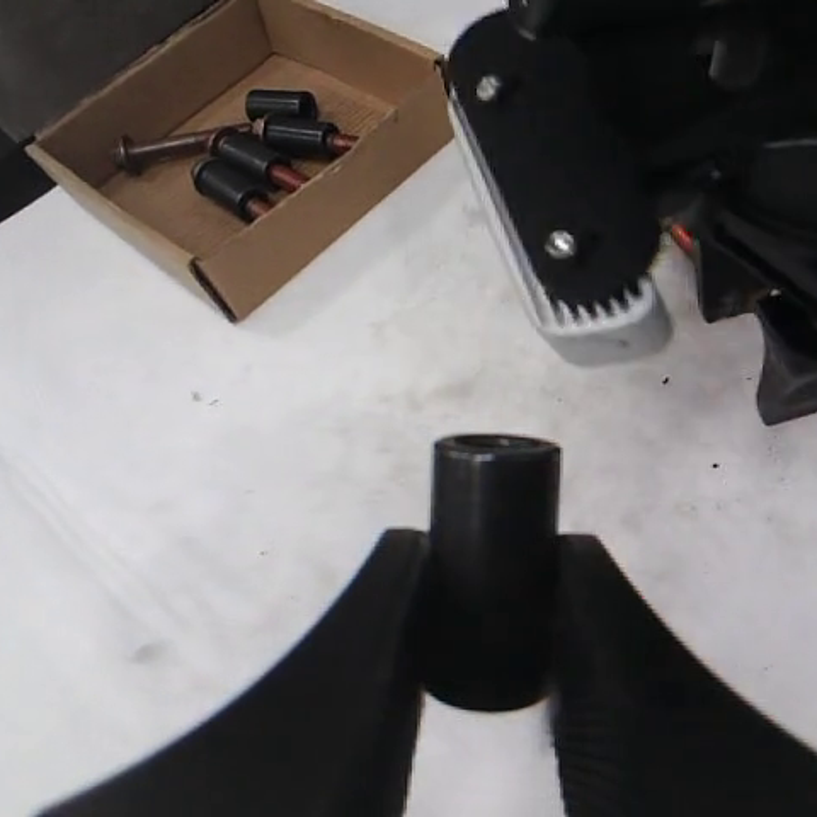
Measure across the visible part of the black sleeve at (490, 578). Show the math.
Real size ≈ 3.6 cm
Edge pixels: (479, 711), (502, 434)
Size in pixels = sqrt((502 - 479)^2 + (711 - 434)^2) = 278 px
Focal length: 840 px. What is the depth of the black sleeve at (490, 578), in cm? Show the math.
Depth = focal length * real size / size in pixels = 840 * 3.6 / 278 = 10.9 cm
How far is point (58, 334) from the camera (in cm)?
38.9
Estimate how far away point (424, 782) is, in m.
0.242
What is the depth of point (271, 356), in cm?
35.3
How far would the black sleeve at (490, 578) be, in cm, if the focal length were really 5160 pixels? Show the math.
Depth = focal length * real size / size in pixels = 5160 * 3.6 / 278 = 66.8 cm
